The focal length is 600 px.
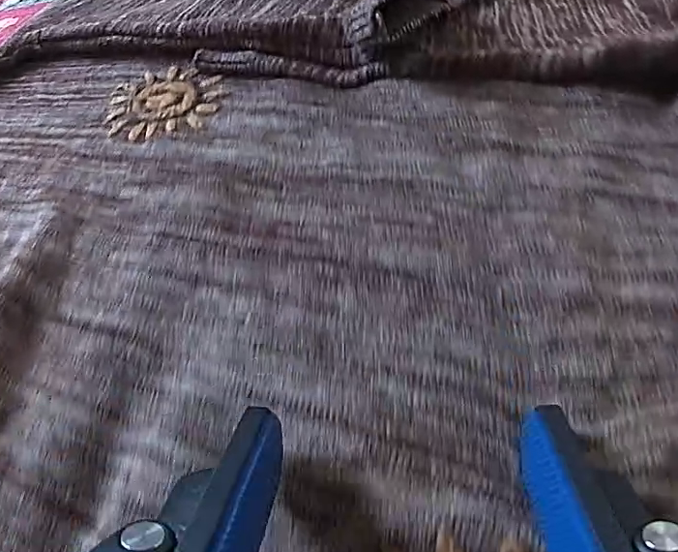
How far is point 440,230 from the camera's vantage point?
0.526 feet

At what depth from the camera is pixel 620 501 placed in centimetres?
7.5

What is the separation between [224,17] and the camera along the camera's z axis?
0.865 ft

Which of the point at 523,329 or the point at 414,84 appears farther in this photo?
the point at 414,84

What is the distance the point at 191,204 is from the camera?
0.187 metres

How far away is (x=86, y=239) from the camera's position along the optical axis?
0.621 feet

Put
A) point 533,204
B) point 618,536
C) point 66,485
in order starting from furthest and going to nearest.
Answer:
point 533,204 → point 66,485 → point 618,536

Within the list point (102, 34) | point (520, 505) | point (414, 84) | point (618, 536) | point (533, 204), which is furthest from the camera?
point (102, 34)

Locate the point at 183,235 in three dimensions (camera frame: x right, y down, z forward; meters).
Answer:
(-0.048, -0.012, 0.179)

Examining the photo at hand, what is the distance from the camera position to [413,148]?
18.7cm

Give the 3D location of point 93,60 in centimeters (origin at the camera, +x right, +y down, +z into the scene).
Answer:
(-12.8, -10.9, 27.5)

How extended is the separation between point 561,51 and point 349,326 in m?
0.129

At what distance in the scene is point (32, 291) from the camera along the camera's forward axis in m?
0.174

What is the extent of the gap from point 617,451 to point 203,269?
11.9 cm

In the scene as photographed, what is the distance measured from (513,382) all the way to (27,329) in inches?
5.51

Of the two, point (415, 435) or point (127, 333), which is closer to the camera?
point (415, 435)

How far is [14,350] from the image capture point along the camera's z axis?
0.528ft

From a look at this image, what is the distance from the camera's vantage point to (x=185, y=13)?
0.275 m

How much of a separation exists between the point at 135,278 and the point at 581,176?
0.134 meters

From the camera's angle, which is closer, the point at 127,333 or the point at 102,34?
the point at 127,333

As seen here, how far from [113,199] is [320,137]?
7.7 centimetres

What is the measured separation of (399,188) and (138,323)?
85 millimetres

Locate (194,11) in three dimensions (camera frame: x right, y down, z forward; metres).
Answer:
(-0.075, -0.131, 0.273)
